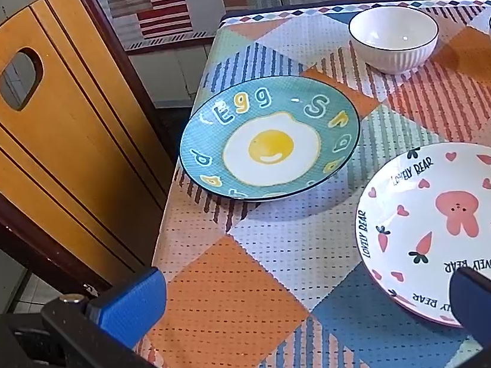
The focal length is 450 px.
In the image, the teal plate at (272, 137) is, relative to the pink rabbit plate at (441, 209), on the left.
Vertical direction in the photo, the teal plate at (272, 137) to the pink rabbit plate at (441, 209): down.
